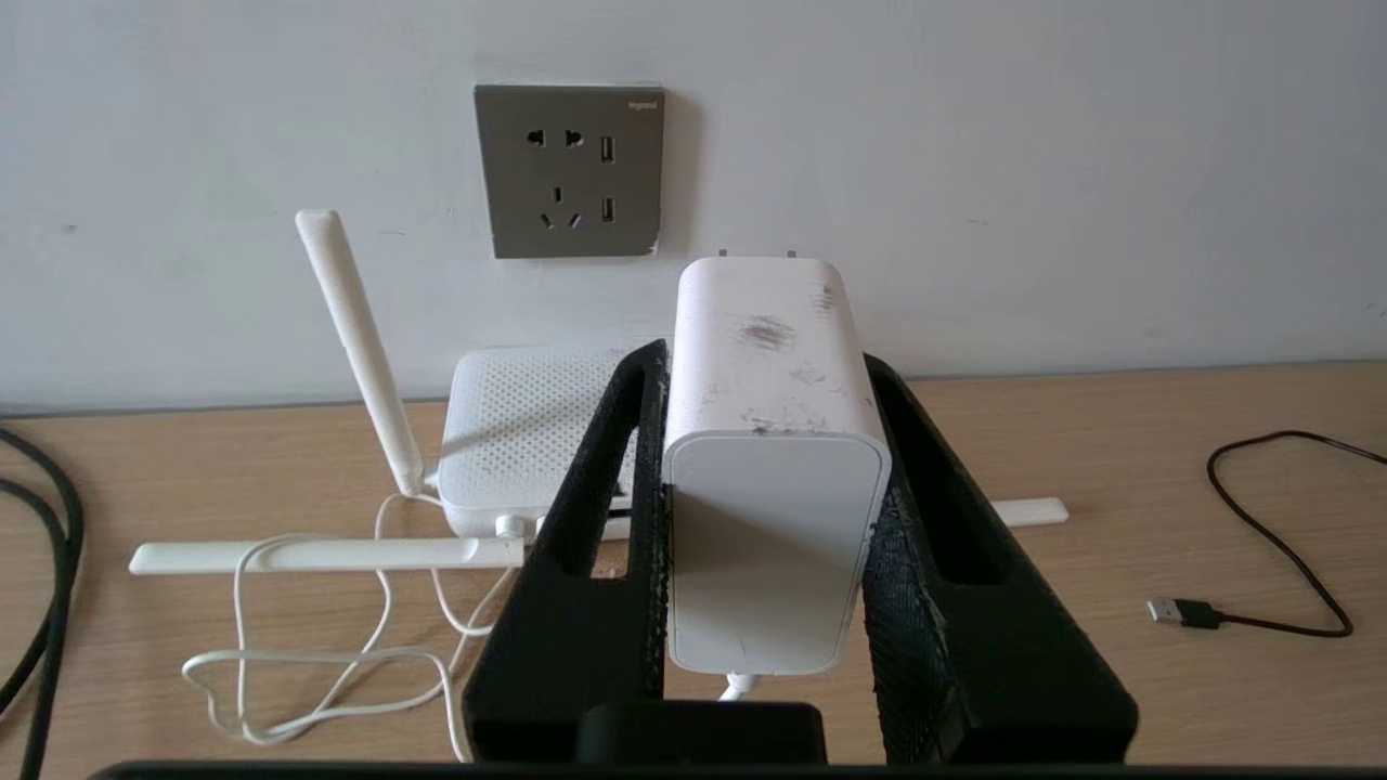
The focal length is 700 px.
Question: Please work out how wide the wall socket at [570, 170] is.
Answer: 8.4 cm.

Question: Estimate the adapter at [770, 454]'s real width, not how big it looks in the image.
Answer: 3.0 cm.

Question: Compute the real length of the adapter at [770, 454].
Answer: 7.3 cm.

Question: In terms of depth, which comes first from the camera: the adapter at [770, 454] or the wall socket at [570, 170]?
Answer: The adapter.

